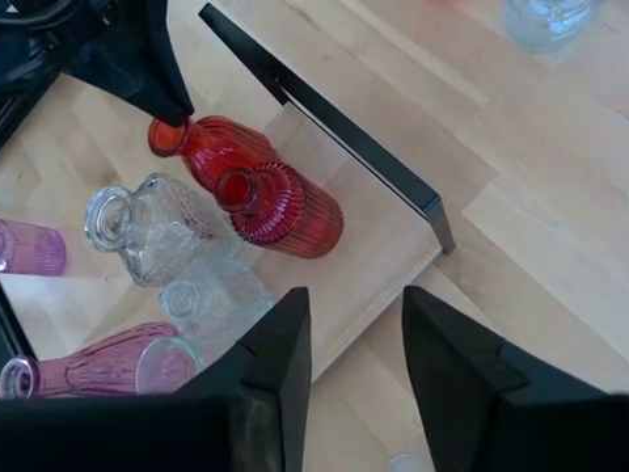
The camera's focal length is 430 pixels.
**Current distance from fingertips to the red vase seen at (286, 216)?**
Roughly 17.0 centimeters.

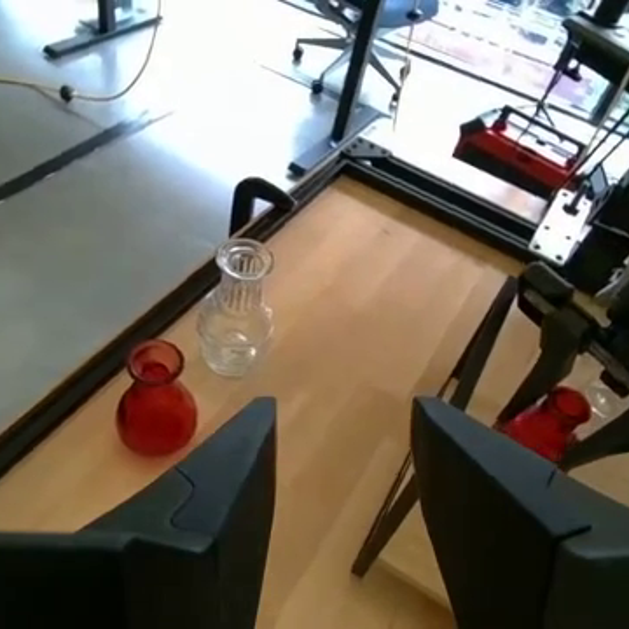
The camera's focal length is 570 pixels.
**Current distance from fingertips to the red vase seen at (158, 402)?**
Roughly 36.6 centimeters.

